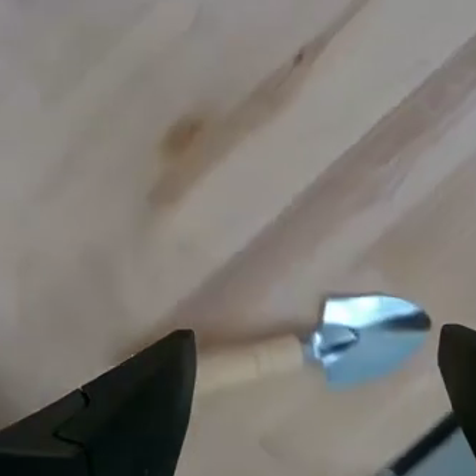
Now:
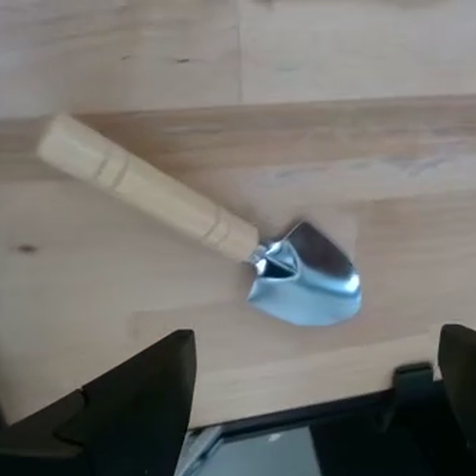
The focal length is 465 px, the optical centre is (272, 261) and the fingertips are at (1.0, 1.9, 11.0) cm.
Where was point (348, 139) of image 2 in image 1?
[314, 225]
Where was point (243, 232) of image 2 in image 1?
[284, 347]
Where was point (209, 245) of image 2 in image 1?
[266, 374]
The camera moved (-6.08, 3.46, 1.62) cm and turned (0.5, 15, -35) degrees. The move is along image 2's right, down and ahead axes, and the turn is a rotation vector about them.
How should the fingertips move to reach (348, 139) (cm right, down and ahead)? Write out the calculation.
Same point in image 1: (314, 225)
Lens distortion: small
Corrected for the turn = (314, 225) rotated by (-0.5, -15, 35) degrees = (211, 223)
Disparity in x = 211 - 348 = -137 px
Pixels from centre = 211 - 272 = -61 px
Depth = (focal length · move right - pixels from centre · move ahead) / disparity = (465 · (-6.08) - (-61) · 1.62) / (-137) = (-2827.2 - (-98.82)) / (-137) = -2728.38 / (-137) = 19.9 cm
Right of the camera = (x - centre x) · depth / focal length = (348 - 272) · 19.9 / 465 = 3.3 cm
Down from the camera = (y - centre y) · depth / focal length = (139 - 261) · 19.9 / 465 = -5.2 cm
From the fingertips = (right, down, depth) - fingertips = (3.3, -5.2, 19.9) - (1.0, 1.9, 11.0) = (2.3, -7.1, 8.9) cm
If I closed now, would that point be between the fingertips? no
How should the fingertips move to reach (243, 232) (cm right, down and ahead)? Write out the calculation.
Same point in image 1: (284, 347)
Lens distortion: small
Corrected for the turn = (284, 347) rotated by (-0.5, -15, 35) degrees = (112, 308)
Disparity in x = 112 - 243 = -131 px
Pixels from centre = 112 - 272 = -160 px
Depth = (focal length · move right - pixels from centre · move ahead) / disparity = (465 · (-6.08) - (-160) · 1.62) / (-131) = (-2827.2 - (-259.2)) / (-131) = -2568 / (-131) = 19.6 cm
Right of the camera = (x - centre x) · depth / focal length = (243 - 272) · 19.6 / 465 = -1.2 cm
Down from the camera = (y - centre y) · depth / focal length = (232 - 261) · 19.6 / 465 = -1.2 cm
From the fingertips = (right, down, depth) - fingertips = (-1.2, -1.2, 19.6) - (1.0, 1.9, 11.0) = (-2.2, -3.1, 8.6) cm
If I closed now, would that point be between the fingertips? no
